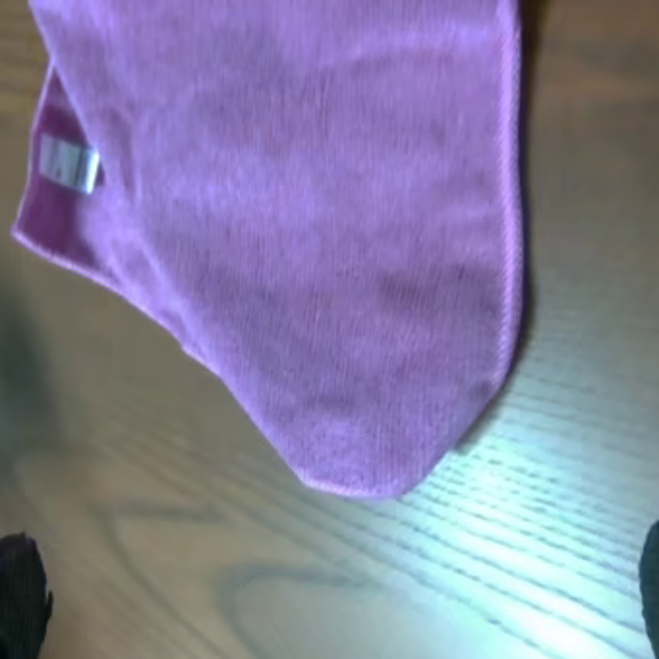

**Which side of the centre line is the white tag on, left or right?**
left

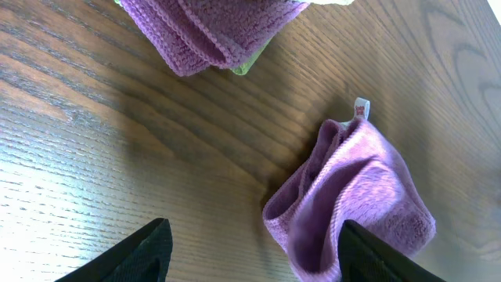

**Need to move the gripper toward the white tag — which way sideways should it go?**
right

